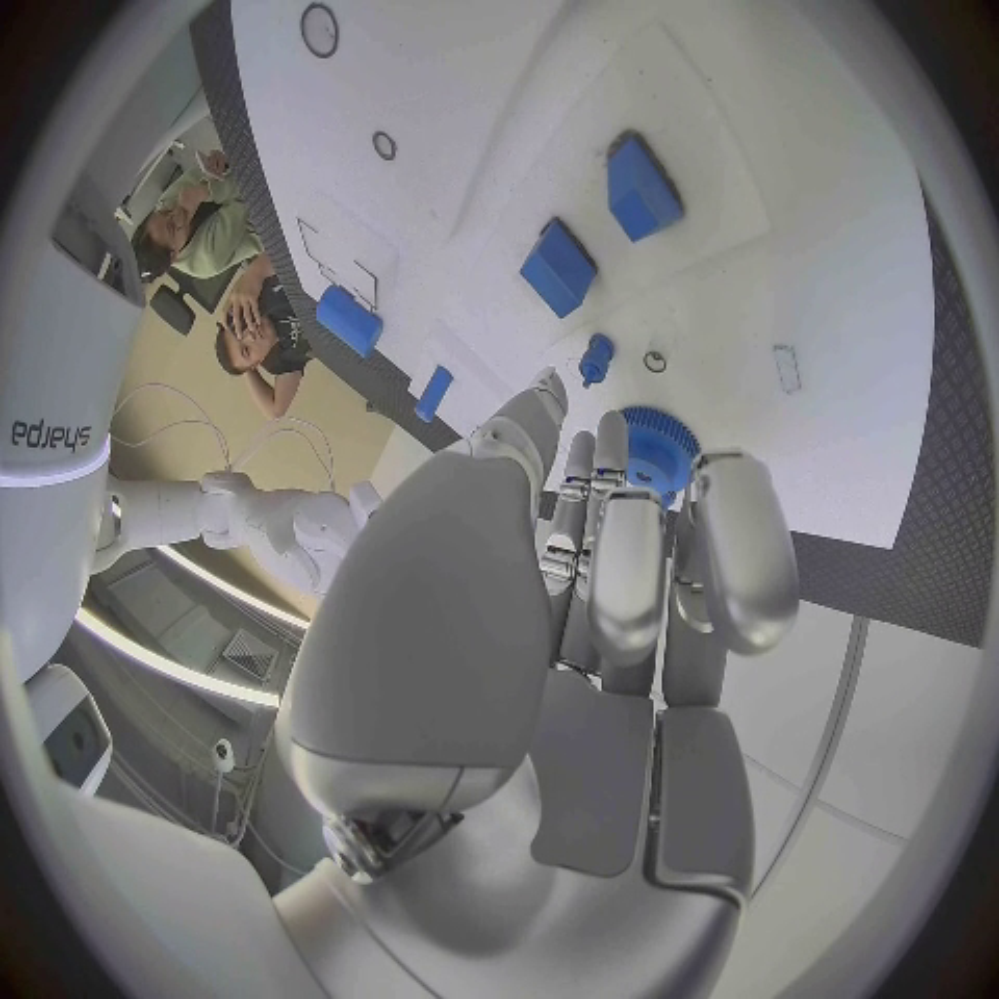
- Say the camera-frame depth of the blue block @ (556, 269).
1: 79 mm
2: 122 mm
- 1
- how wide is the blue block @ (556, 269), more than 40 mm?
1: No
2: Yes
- 1
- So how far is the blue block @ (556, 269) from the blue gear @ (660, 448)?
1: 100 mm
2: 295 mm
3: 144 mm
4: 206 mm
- 1
